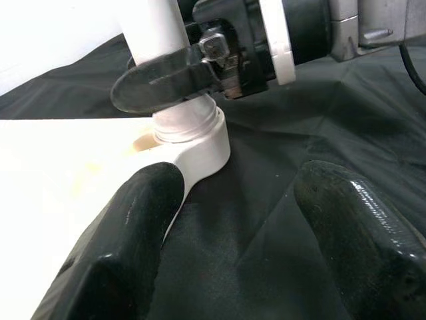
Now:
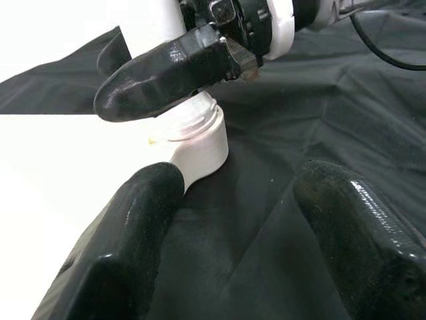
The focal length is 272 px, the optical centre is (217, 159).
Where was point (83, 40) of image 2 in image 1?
[93, 42]
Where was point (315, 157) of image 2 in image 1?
[319, 153]
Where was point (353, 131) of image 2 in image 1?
[356, 127]
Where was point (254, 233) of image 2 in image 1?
[261, 226]
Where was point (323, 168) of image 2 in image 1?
on the gripper
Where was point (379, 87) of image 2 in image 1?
[384, 82]
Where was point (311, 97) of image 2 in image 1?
[316, 94]
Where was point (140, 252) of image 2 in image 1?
on the gripper
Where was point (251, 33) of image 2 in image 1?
moved
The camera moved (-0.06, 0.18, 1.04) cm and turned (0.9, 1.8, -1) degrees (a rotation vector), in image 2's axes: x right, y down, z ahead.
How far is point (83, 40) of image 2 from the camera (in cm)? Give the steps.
Same point in image 1: (93, 42)
Lens distortion: small
Corrected for the turn = (93, 42) rotated by (-0.9, -1.8, 1) degrees = (85, 43)
Parallax in y = 43 - 40 = 3 px, too small to triangulate
Estimated depth ~ 53.2 cm
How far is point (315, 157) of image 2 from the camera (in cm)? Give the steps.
Same point in image 1: (319, 153)
Lens distortion: small
Corrected for the turn = (319, 153) rotated by (-0.9, -1.8, 1) degrees = (309, 159)
Parallax in x = 309 - 315 = -6 px, too small to triangulate
Estimated depth ~ 20.4 cm
